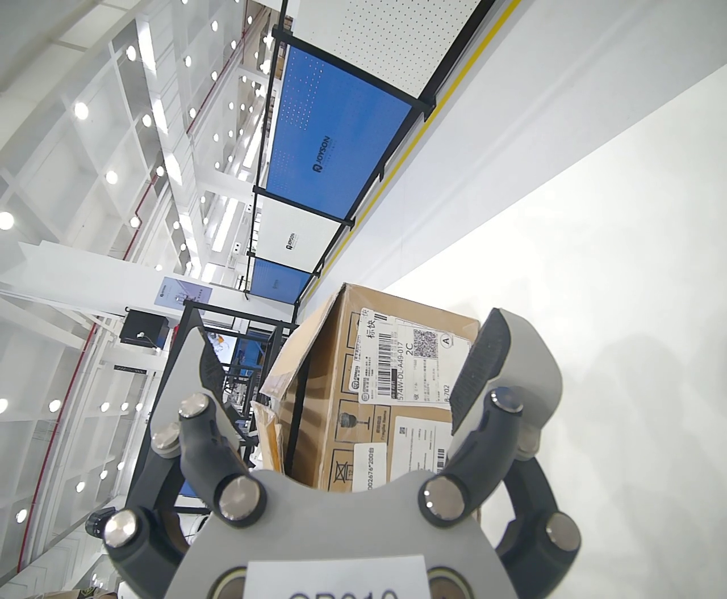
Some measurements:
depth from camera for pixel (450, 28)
60.3 inches

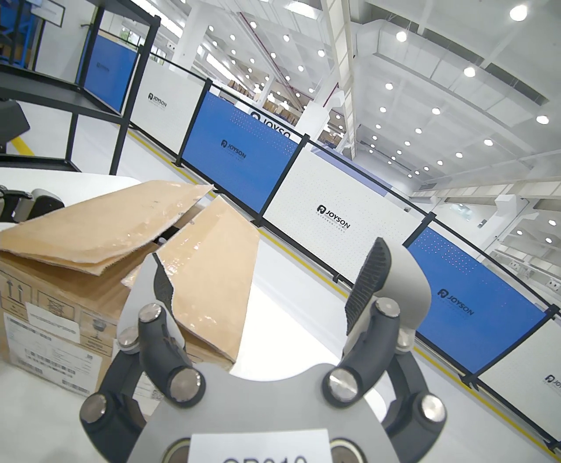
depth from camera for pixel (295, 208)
98.4 inches

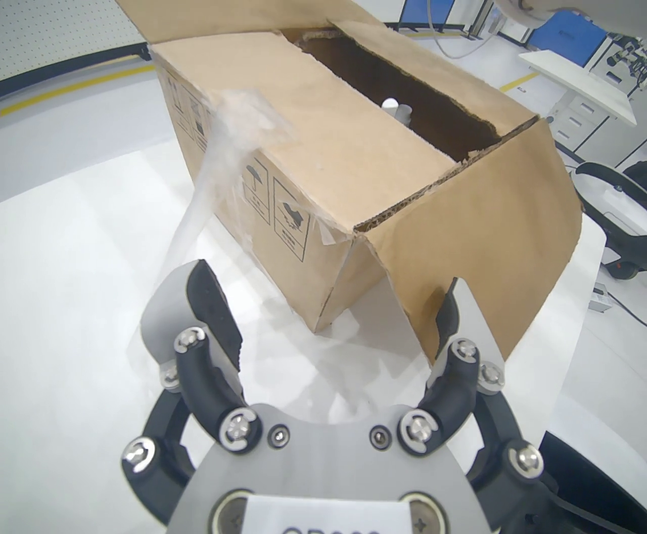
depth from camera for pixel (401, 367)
9.6 inches

